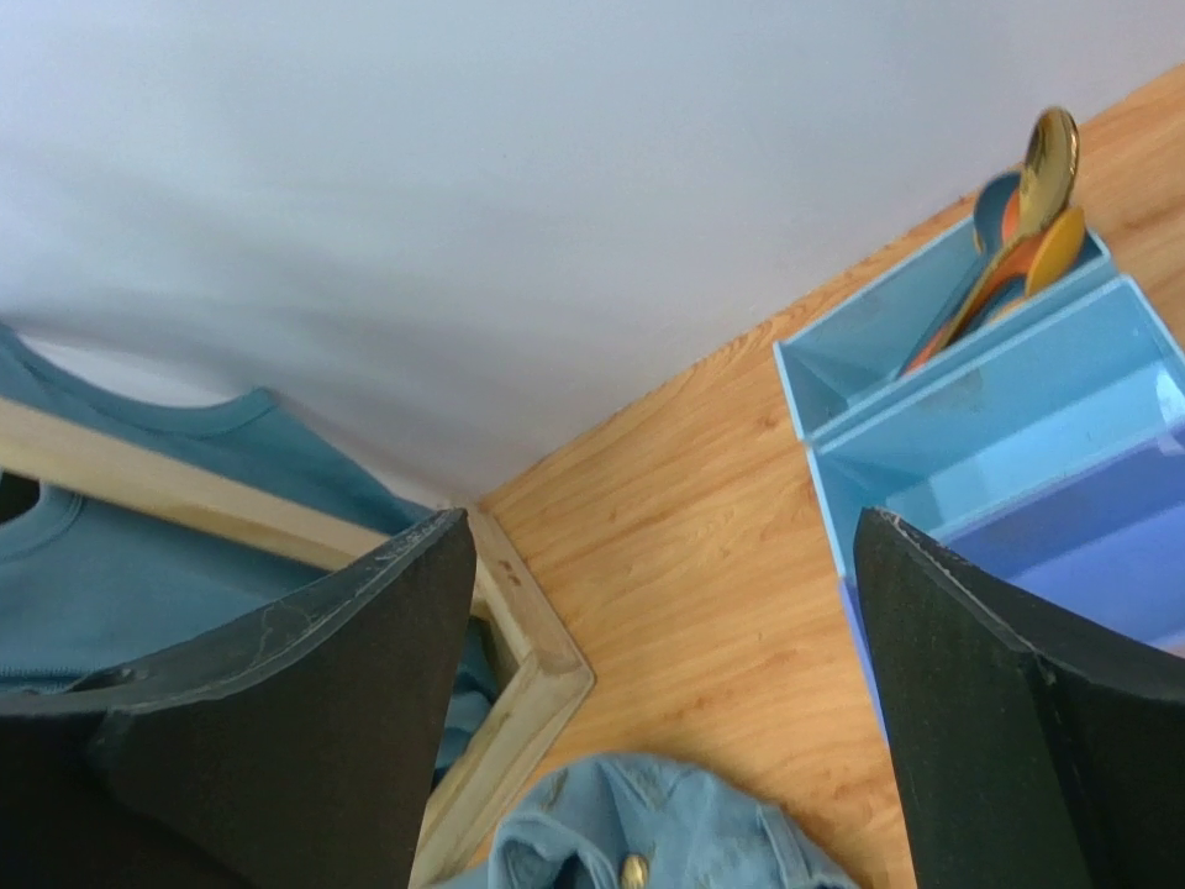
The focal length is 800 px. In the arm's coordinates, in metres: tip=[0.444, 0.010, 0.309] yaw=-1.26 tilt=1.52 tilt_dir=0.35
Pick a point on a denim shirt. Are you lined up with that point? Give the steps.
Denim shirt: pixel (632, 822)
Going straight down, the gripper lands at: (1129, 790)
Error right in the picture ≈ -0.248 m
Error up in the picture ≈ 0.015 m, ignoring height (the point only appears below the landing spot because of the viewpoint)
Picture right, in the arm's axes = (cos(yaw), sin(yaw)) = (cos(-1.26), sin(-1.26)) = (0.306, -0.952)
Picture up, in the arm's axes = (-sin(yaw), cos(yaw)) = (0.952, 0.306)
Move = error right × picture right + error up × picture up = -0.248 × (0.306, -0.952) + 0.015 × (0.952, 0.306) = (-0.062, 0.241) m
New position = tip + move = (0.444, 0.010) + (-0.062, 0.241) = (0.382, 0.251) m
Distance to move = √((-0.062)² + 0.241²) = 0.249 m
Lined up (within 0.02 m)? 0.249 ≥ 0.02, so no
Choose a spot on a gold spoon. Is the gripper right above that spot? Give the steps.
Gold spoon: pixel (1049, 168)
Going straight down, the gripper lands at: (1129, 790)
Error right in the picture ≈ 0.074 m, ignoring height (the point only appears left of the landing spot because of the viewpoint)
Error up in the picture ≈ 0.229 m
Picture right, in the arm's axes = (cos(yaw), sin(yaw)) = (cos(-1.26), sin(-1.26)) = (0.306, -0.952)
Picture up, in the arm's axes = (-sin(yaw), cos(yaw)) = (0.952, 0.306)
Move = error right × picture right + error up × picture up = 0.074 × (0.306, -0.952) + 0.229 × (0.952, 0.306) = (0.241, 0.000) m
New position = tip + move = (0.444, 0.010) + (0.241, 0.000) = (0.685, 0.010) m
Distance to move = √(0.241² + 0.000²) = 0.241 m
Lined up (within 0.02 m)? 0.241 ≥ 0.02, so no
